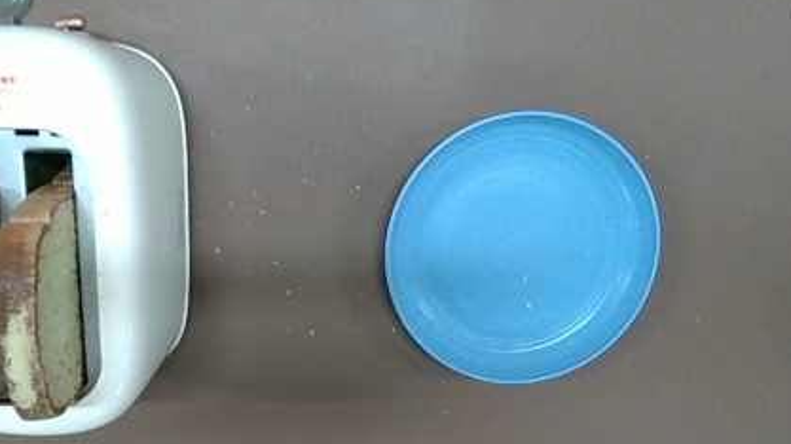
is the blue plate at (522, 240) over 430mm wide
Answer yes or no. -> No.
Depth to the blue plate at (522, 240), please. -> 55cm.
